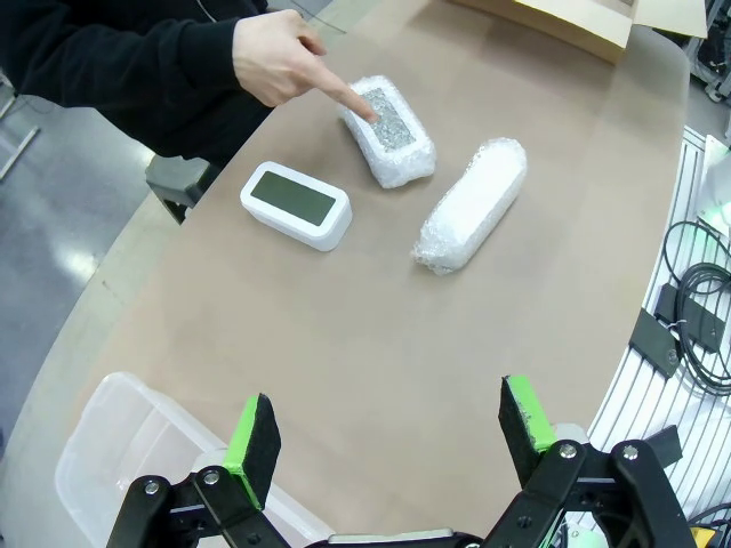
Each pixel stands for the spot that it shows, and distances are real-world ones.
The Euclidean distance from the spot at (585,88) to the spot at (642,86) measures 125 mm.
The depth of the spot at (88,95) is 383 mm.
The z-distance from the camera to the spot at (642,86) is 539 mm.
The distance separating the spot at (400,450) and the spot at (577,333) is roughly 246 mm.
Seen from the camera, of the spot at (400,450) and the spot at (585,88) the further one is the spot at (585,88).
Depth comparison of the spot at (577,333) and the spot at (426,183): the farther is the spot at (426,183).
The spot at (655,115) sits 518 mm from the camera.
The distance separating the spot at (426,183) and the spot at (655,115) is roughly 417 mm.
